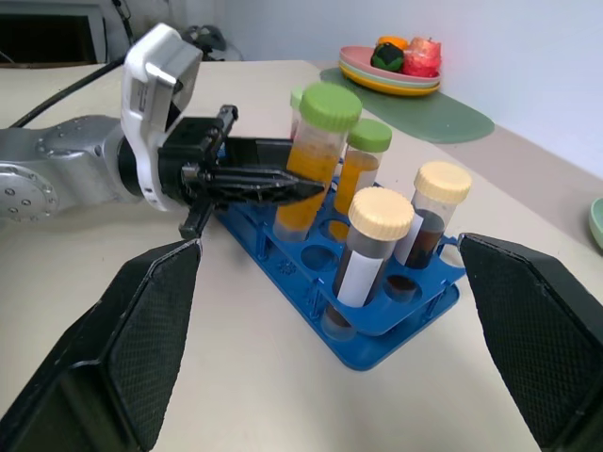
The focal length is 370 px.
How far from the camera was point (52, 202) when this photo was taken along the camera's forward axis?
26.1 cm

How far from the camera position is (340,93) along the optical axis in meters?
0.24

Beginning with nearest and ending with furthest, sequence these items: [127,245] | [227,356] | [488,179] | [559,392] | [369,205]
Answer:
[559,392] → [369,205] → [227,356] → [127,245] → [488,179]

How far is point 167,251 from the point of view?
0.09 m

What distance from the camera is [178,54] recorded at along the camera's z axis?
0.21 metres

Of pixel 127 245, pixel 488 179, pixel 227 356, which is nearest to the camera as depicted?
pixel 227 356

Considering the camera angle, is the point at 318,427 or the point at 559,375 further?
the point at 318,427

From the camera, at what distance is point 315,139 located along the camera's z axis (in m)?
0.23

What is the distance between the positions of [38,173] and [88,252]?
7.6cm

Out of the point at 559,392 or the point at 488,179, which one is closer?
the point at 559,392

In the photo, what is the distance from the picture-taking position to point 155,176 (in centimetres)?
24.5

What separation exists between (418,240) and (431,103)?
52.4 centimetres

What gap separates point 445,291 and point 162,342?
0.883 ft

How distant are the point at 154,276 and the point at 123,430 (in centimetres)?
2.7

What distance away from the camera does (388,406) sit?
0.23 meters

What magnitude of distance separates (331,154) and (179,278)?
0.579 feet

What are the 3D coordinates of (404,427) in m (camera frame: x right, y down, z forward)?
(0.068, 0.126, 0.226)

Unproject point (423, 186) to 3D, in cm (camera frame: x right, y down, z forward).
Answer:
(8.2, -2.4, 23.6)

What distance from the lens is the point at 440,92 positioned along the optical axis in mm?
743

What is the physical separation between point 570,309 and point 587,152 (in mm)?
643

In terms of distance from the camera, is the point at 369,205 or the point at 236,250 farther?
the point at 236,250

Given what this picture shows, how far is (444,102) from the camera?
70.4 centimetres

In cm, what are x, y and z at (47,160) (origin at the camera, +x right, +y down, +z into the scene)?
(-16.5, -4.3, 24.3)
